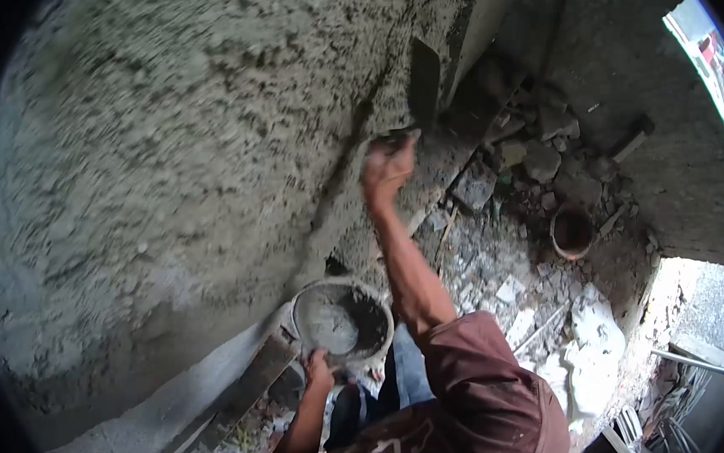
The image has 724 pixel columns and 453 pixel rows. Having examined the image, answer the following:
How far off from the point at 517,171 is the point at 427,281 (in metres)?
1.070

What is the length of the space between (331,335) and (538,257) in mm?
1080

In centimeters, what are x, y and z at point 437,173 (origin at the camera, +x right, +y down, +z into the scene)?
(30.9, -21.8, 103.0)

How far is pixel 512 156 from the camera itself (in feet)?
3.394

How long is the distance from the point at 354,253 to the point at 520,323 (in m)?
0.968

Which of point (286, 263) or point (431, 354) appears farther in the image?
point (286, 263)

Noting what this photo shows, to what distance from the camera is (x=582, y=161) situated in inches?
36.58

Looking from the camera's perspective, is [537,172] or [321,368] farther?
[537,172]

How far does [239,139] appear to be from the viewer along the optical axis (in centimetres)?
20.8

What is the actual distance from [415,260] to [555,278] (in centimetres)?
120.2

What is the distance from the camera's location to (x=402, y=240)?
1.300ft

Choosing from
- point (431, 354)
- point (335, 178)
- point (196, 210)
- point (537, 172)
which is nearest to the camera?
point (196, 210)

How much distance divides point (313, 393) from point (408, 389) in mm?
249

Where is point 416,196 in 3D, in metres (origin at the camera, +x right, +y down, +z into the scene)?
(0.222, -0.121, 1.040)

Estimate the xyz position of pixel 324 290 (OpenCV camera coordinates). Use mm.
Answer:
(-106, 181, 714)

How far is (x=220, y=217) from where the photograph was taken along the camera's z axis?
25.1 cm

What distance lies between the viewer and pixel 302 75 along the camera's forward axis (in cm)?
21.2

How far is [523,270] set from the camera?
113.6cm

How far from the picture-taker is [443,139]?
103.5 centimetres

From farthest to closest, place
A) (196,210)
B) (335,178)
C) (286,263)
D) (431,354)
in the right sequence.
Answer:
(286,263) → (335,178) → (431,354) → (196,210)

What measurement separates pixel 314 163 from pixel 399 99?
24.2cm

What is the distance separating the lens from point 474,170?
1.080 meters

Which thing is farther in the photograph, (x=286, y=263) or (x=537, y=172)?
(x=537, y=172)
